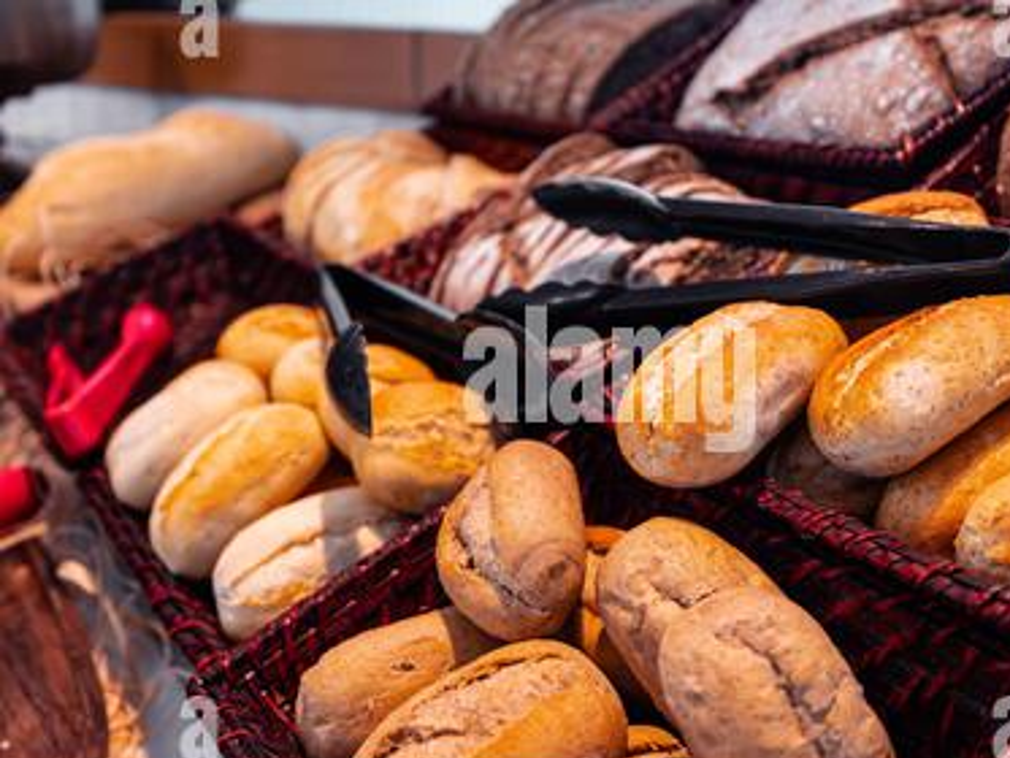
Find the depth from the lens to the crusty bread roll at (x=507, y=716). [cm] Roughly 53.2 centimetres.
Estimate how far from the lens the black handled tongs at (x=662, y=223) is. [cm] Roughly 71.3 centimetres.
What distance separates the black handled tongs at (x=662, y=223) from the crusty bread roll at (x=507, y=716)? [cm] Roughly 25.4 centimetres.
